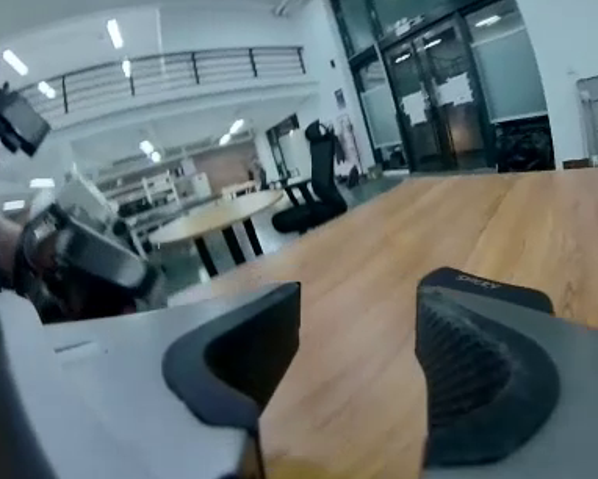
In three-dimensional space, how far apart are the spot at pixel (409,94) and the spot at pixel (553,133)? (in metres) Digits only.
2.43
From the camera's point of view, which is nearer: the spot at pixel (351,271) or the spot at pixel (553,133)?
spot at pixel (351,271)
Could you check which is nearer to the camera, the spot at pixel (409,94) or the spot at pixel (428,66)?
spot at pixel (428,66)
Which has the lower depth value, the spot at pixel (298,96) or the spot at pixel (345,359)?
spot at pixel (345,359)
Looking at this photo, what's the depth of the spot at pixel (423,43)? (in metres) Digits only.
2.47
